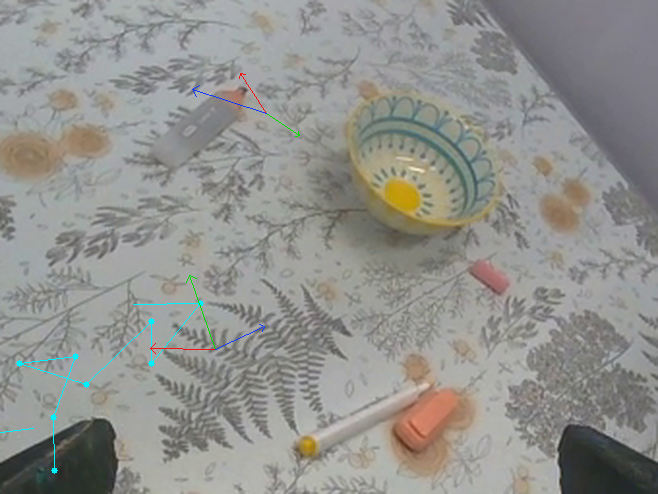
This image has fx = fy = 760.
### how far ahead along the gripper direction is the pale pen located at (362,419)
19.0 centimeters.

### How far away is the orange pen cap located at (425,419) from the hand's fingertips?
33.9 centimeters.

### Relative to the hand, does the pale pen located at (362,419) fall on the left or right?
Right.

